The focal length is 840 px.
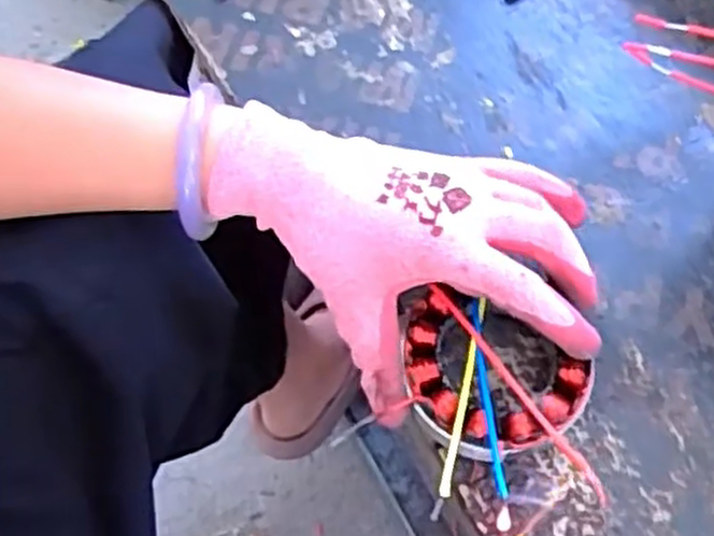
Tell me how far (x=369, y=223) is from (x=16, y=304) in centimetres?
18.4

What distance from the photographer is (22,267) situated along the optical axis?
15.69 inches

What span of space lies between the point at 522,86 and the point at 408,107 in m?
0.069

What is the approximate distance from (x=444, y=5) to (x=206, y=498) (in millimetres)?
637

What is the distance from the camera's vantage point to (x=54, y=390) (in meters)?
0.450

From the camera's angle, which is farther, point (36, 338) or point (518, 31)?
point (518, 31)

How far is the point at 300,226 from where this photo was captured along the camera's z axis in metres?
0.360

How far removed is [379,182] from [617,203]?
158 millimetres

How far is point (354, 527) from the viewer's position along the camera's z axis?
93.8 cm

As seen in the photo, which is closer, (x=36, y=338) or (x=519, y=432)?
(x=519, y=432)

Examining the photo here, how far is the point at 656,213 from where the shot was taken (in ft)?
1.455

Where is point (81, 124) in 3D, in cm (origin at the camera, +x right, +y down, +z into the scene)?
(-11.5, -6.1, 36.4)

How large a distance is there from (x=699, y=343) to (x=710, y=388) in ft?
0.074

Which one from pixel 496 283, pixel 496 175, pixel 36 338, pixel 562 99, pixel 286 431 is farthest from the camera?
pixel 286 431

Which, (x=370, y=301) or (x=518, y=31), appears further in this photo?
(x=518, y=31)

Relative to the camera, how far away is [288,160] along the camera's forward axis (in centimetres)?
35.8

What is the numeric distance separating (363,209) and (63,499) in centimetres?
23.7

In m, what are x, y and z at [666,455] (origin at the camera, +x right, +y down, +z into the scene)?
(0.145, 0.088, 0.387)

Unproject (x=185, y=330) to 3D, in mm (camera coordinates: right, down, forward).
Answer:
(-87, 32, 447)

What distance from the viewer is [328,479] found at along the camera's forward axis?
37.25 inches

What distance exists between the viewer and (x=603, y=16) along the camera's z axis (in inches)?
19.84

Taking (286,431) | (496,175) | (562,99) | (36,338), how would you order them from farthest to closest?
(286,431) > (562,99) > (36,338) > (496,175)

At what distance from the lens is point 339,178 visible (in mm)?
359
